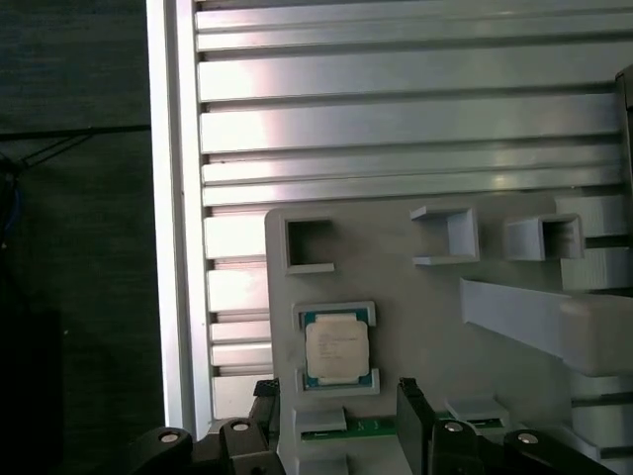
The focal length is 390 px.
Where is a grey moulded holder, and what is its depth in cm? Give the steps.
Position in the image: (453, 223)
Edges: (443, 205), (446, 264)
Size in the image = √((446 - 443)² + (264 - 205)²) = 59 px
Physical size ≈ 3.8 cm
Distance from the camera = focal length · physical size / size in the image = 390 · 3.8 / 59 = 25.1 cm
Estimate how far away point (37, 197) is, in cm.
114.4
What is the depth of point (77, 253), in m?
1.135
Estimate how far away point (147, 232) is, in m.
1.137
